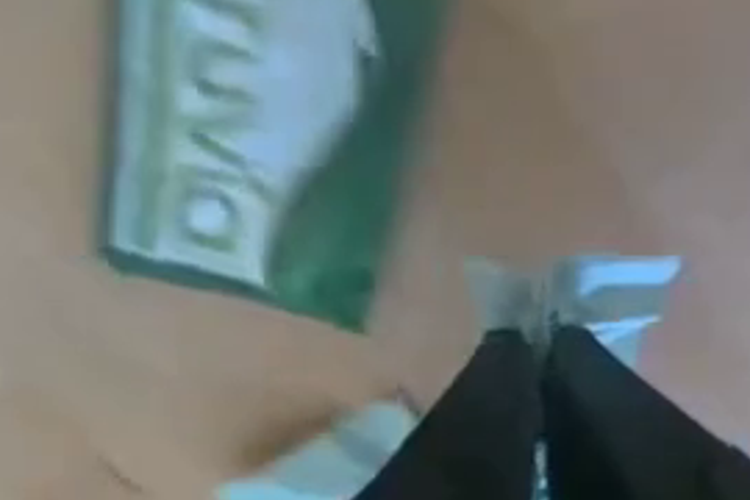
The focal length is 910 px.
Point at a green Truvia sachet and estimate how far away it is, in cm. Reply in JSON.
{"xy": [279, 26], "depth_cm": 11.0}
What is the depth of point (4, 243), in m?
0.129
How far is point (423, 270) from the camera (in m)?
0.127
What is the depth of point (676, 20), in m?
0.109
